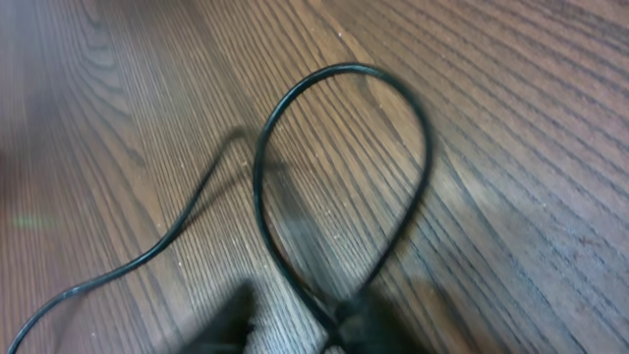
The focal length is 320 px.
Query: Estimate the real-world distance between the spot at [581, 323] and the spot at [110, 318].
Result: Around 0.250 m.
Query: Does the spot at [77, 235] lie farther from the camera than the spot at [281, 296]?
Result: Yes.
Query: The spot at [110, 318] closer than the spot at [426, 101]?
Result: No.
